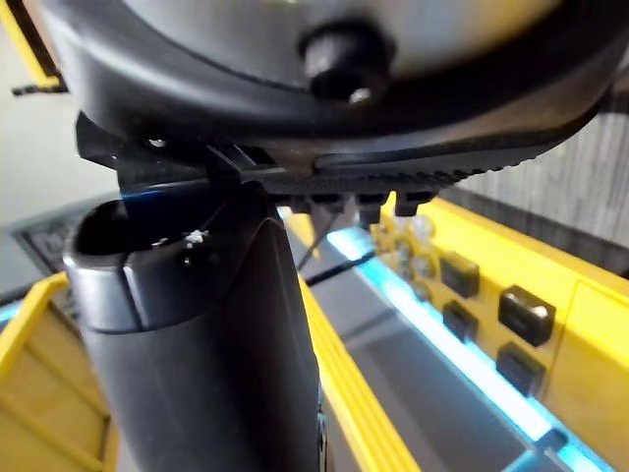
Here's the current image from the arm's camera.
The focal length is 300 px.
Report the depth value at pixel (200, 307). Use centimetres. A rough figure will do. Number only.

5

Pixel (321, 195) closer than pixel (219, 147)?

nope

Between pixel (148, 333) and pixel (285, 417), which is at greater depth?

pixel (285, 417)

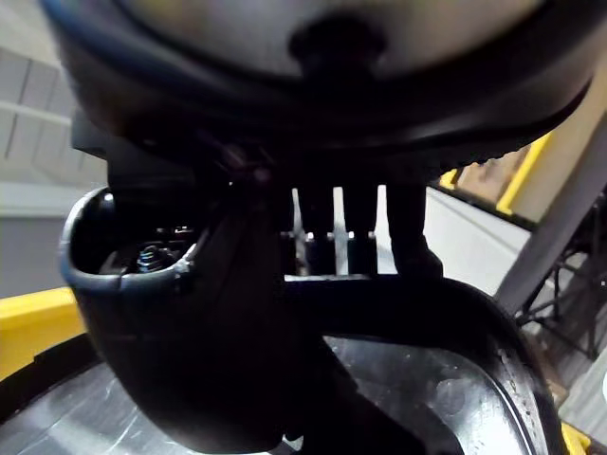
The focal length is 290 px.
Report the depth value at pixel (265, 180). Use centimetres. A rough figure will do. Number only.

7

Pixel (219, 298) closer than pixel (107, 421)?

yep

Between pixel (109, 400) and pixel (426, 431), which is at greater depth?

pixel (109, 400)

